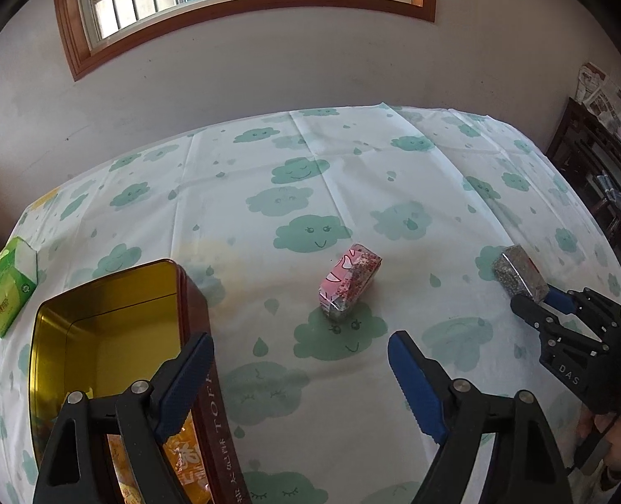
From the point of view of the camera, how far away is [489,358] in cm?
15.4

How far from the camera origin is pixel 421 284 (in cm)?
19.5

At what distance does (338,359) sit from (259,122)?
36.9 cm

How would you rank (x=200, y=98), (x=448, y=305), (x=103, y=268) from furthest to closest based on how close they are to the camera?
(x=200, y=98) → (x=103, y=268) → (x=448, y=305)

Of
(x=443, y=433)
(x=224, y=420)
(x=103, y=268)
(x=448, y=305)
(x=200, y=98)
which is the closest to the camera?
(x=443, y=433)

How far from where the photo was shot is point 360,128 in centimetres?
35.0

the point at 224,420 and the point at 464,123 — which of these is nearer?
the point at 224,420

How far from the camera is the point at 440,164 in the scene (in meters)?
0.298

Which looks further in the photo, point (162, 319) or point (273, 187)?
point (273, 187)

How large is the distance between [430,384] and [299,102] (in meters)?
1.109

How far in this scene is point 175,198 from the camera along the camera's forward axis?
0.878ft

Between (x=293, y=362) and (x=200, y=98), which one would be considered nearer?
(x=293, y=362)

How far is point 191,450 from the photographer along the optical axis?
11.5 cm

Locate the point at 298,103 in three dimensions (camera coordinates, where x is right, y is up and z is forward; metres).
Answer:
(-0.044, 0.631, 0.945)

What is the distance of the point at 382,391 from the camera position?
0.485 ft

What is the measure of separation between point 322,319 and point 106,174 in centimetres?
43.3

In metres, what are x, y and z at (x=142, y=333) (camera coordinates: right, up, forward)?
(-0.141, -0.067, 0.172)

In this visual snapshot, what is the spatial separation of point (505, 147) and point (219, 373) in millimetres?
565

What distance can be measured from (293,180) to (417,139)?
0.209 m

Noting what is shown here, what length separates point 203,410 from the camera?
0.108m

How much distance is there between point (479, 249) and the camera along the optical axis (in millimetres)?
215

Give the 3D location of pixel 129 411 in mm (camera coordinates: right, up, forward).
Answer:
(-54, -47, 50)

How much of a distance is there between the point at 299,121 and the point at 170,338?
35.1cm
